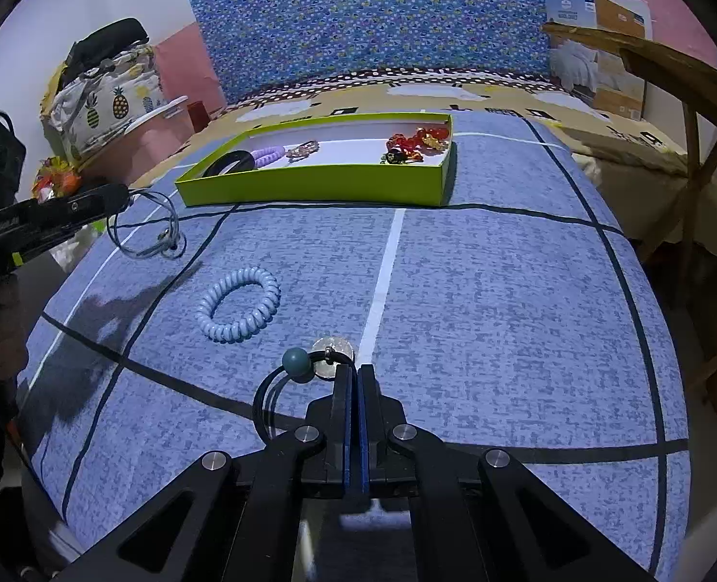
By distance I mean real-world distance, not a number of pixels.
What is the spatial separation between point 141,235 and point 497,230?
0.351m

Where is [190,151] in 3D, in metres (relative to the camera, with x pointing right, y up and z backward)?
(-0.507, 0.430, -0.727)

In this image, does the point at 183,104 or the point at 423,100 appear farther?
the point at 183,104

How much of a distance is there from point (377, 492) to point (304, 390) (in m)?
0.072

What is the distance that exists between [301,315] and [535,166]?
0.257 meters

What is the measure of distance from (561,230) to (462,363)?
0.430ft

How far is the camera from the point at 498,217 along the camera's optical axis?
188 mm

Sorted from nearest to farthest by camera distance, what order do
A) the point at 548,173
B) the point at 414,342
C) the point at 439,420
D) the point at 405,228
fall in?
1. the point at 439,420
2. the point at 414,342
3. the point at 405,228
4. the point at 548,173

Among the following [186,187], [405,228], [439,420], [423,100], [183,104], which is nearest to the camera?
[439,420]

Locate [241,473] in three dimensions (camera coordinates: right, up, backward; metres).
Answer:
(-0.030, -0.047, -0.062)

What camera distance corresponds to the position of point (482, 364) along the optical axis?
0.121m

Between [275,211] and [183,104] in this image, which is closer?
[275,211]

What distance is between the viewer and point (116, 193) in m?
0.138

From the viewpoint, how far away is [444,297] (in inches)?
5.93

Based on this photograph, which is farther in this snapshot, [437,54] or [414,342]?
[437,54]

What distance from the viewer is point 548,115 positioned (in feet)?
1.895

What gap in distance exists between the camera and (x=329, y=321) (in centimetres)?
15.2

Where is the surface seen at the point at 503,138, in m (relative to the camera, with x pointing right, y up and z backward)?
(0.171, 0.180, -0.288)

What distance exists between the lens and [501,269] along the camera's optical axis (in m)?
0.157

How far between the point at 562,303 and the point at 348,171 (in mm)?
167

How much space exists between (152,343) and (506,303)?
8.34 inches

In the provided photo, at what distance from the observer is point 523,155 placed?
254 mm

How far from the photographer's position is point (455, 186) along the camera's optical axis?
223mm
